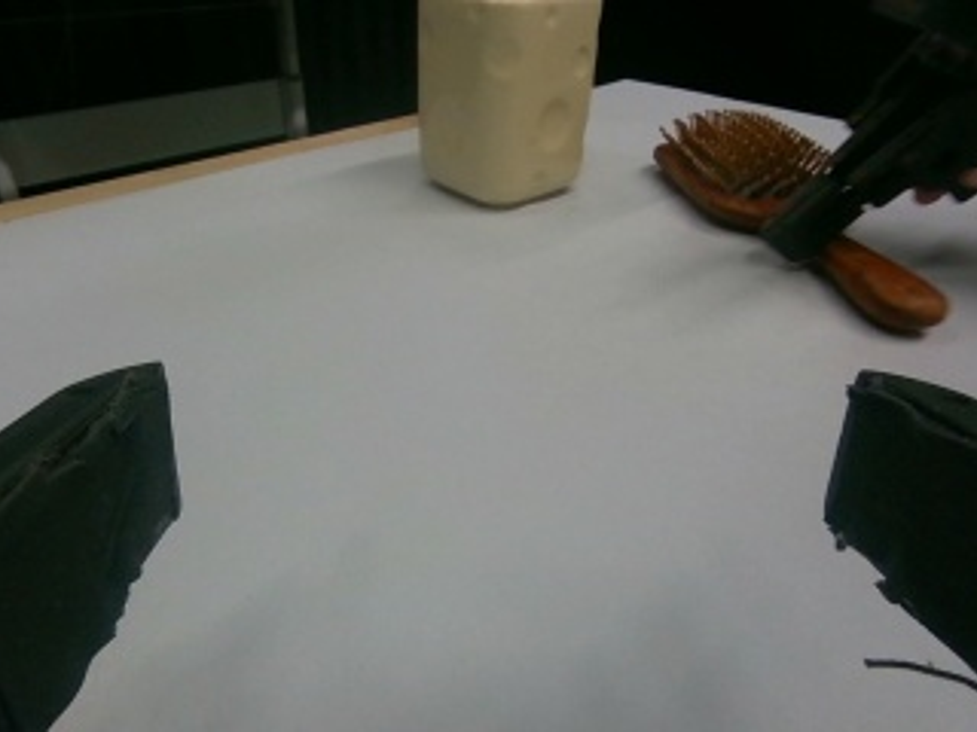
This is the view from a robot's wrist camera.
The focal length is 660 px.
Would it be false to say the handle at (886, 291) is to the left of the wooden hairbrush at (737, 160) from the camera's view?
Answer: yes
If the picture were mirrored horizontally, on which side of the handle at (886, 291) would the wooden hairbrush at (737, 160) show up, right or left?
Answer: right
